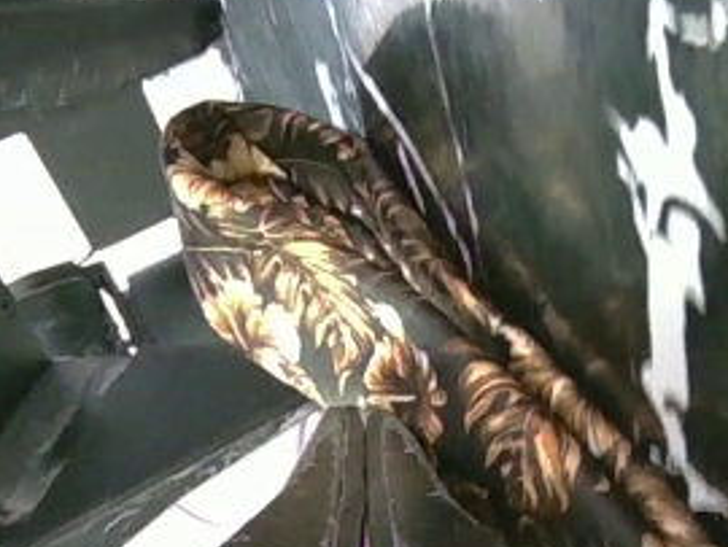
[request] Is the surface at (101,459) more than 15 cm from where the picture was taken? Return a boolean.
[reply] true
